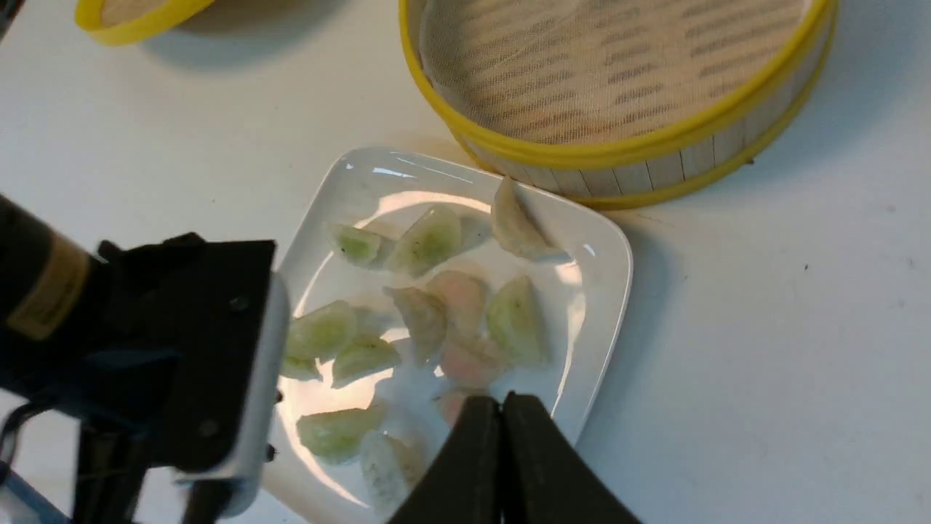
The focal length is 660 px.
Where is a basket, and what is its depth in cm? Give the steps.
Pixel: (617, 80)
Edges: (430, 105), (803, 105)
Apparent size = 803 − 430 = 373 px
Physical size ≈ 21.5 cm
Depth = focal length × physical size ÷ apparent size = 660 × 21.5 ÷ 373 = 38.0 cm
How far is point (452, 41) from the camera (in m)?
0.453
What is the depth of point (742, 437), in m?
0.348
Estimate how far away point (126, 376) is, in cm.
25.4
